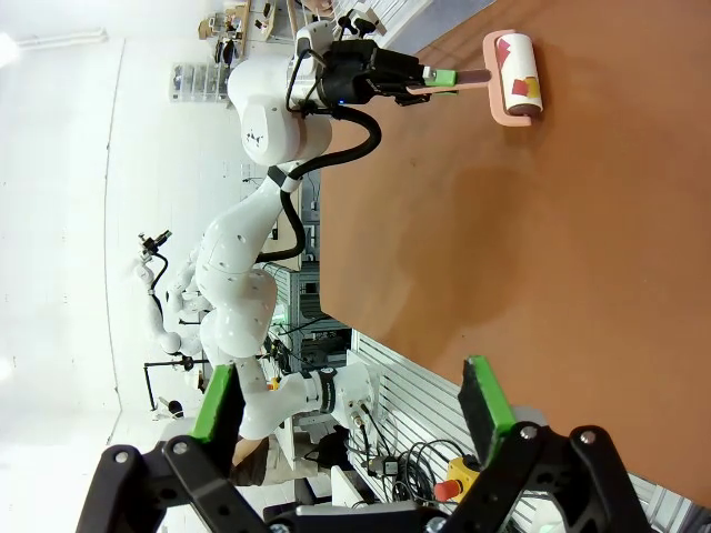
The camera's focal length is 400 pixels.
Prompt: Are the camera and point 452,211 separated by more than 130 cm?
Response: nope

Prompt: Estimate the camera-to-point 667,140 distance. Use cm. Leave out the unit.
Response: 28.4

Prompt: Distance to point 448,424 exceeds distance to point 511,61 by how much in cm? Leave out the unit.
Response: 39.0

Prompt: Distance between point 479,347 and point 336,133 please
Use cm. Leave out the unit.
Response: 77.7

